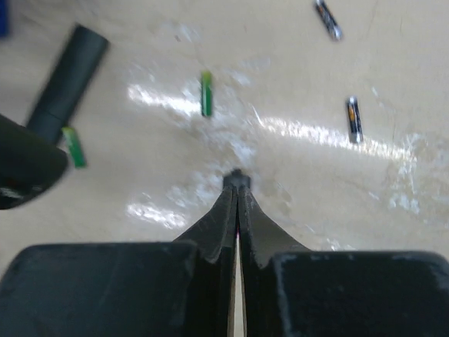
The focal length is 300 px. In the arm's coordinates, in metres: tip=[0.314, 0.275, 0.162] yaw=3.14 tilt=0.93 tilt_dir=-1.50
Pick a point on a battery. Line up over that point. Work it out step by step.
Battery: pixel (334, 29)
Going straight down, the gripper lands at: (254, 183)
Error right in the picture ≈ 0.076 m
Error up in the picture ≈ 0.144 m
Picture right, in the arm's axes = (cos(yaw), sin(yaw)) = (cos(3.14), sin(3.14)) = (-1.000, 0.002)
Picture up, in the arm's axes = (-sin(yaw), cos(yaw)) = (-0.002, -1.000)
Move = error right × picture right + error up × picture up = 0.076 × (-1.000, 0.002) + 0.144 × (-0.002, -1.000) = (-0.076, -0.144) m
Target = tip + move = (0.314, 0.275) + (-0.076, -0.144) = (0.238, 0.131) m
Length of the move = √((-0.076)² + (-0.144)²) = 0.163 m
Lined up to begin with (within 0.02 m)? 0.163 ≥ 0.02, so no
